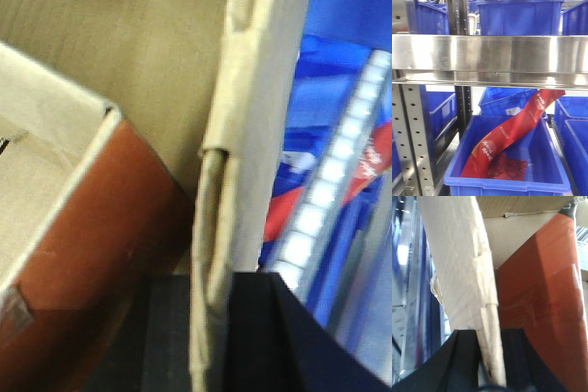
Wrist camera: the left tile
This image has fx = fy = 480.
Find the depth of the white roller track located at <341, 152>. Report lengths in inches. Roughly 21.5 inches from the viewpoint.
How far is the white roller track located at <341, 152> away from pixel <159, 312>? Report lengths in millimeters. Around 490 millimeters.
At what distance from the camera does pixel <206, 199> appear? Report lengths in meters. About 0.092 meters from the camera.
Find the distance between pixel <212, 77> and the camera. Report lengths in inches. About 11.7 inches from the camera.
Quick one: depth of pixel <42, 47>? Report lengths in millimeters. The camera is 332 millimeters from pixel <42, 47>.
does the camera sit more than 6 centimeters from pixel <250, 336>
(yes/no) yes
